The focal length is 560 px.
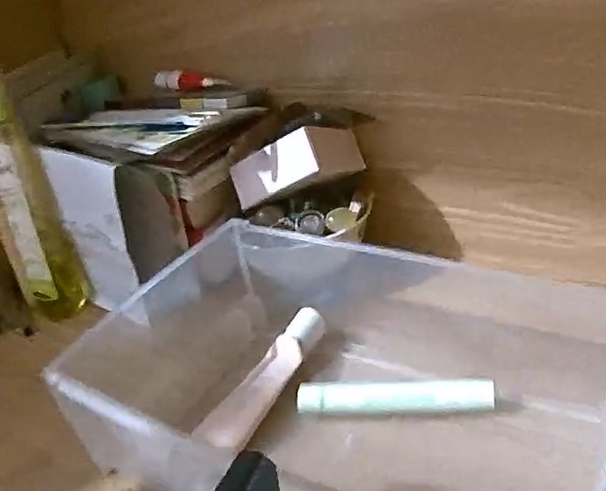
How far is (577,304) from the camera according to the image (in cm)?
25.1

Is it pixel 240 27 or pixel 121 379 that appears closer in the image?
pixel 121 379

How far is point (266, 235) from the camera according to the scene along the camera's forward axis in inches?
13.88

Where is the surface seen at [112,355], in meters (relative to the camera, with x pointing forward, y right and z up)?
(0.290, -0.106, -0.056)

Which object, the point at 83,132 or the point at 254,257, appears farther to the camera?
the point at 83,132

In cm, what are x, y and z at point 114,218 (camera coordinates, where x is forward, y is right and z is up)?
(37.7, -13.2, 2.1)

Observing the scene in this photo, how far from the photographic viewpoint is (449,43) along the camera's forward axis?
35.6 cm

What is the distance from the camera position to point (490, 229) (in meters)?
0.401

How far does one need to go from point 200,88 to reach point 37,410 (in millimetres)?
285

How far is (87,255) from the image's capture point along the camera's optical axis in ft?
1.463

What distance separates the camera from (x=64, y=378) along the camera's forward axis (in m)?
0.255

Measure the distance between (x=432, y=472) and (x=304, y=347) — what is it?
11.4 centimetres

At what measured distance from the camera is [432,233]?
43.0cm

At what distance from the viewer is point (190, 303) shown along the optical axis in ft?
1.111

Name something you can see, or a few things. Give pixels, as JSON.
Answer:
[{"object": "clear bin", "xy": [596, 437]}]

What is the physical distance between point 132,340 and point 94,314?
0.171 m

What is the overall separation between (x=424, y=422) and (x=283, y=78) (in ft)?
0.952

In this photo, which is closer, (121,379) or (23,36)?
(121,379)
